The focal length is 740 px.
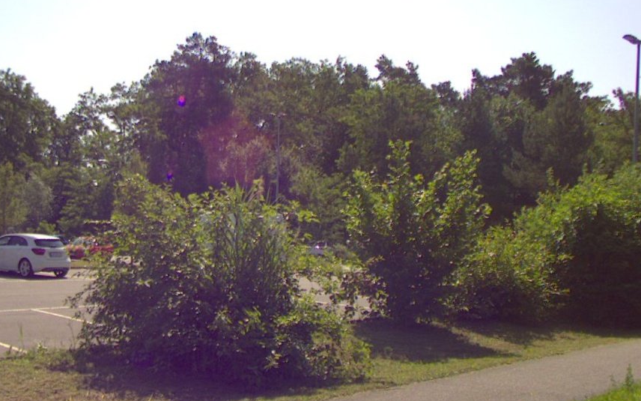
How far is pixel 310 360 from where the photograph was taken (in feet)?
36.7

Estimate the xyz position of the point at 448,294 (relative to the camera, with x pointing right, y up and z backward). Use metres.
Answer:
(2.35, -1.73, -14.93)

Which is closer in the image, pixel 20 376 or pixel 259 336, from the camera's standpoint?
pixel 20 376

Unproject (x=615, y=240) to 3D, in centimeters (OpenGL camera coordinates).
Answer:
(690, -100, -1996)

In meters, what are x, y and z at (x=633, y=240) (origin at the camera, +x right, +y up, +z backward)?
(7.21, -0.99, -19.73)

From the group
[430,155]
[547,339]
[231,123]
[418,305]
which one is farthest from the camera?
[231,123]

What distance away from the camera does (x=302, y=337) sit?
10.3 metres

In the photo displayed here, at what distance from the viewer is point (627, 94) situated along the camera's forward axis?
57.8 metres

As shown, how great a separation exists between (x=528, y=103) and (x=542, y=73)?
5983mm

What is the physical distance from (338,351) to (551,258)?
10921mm

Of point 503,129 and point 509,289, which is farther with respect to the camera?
point 503,129

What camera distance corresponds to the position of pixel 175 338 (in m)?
9.53

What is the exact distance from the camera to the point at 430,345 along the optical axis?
14.0 meters

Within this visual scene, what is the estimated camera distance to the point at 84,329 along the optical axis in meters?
9.97

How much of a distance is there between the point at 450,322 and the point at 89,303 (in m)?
8.84

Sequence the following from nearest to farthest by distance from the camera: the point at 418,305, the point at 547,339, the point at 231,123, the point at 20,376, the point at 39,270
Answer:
the point at 20,376 < the point at 418,305 < the point at 547,339 < the point at 39,270 < the point at 231,123

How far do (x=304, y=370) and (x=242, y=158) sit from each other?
53.6 meters

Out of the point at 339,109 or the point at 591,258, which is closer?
the point at 591,258

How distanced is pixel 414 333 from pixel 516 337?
2.40m

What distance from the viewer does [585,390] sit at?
9.67 meters

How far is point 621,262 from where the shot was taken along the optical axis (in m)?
19.8

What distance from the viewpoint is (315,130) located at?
78.3m

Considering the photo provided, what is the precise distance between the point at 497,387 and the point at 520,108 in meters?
59.5
